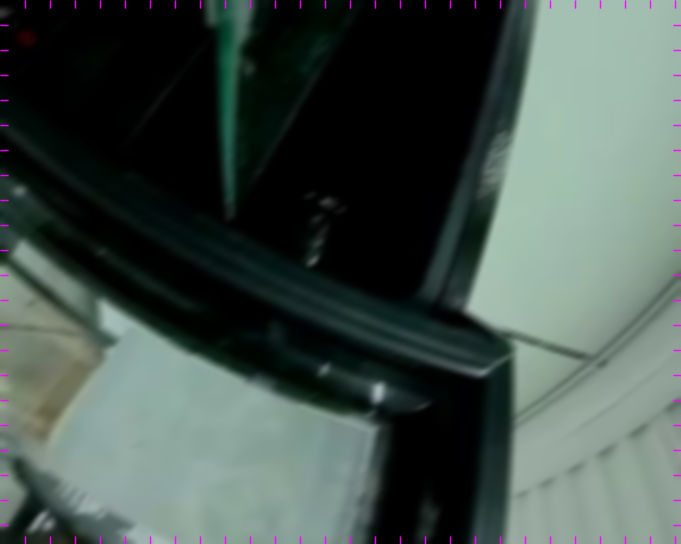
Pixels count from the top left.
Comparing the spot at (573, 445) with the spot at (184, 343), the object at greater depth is the spot at (573, 445).
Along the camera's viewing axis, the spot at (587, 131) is 84.5 cm out.
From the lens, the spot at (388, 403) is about 12.8 cm away.
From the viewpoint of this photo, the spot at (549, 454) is 166.4 cm away.
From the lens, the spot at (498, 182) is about 20.0 cm away.
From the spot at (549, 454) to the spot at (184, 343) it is 218.7 cm.
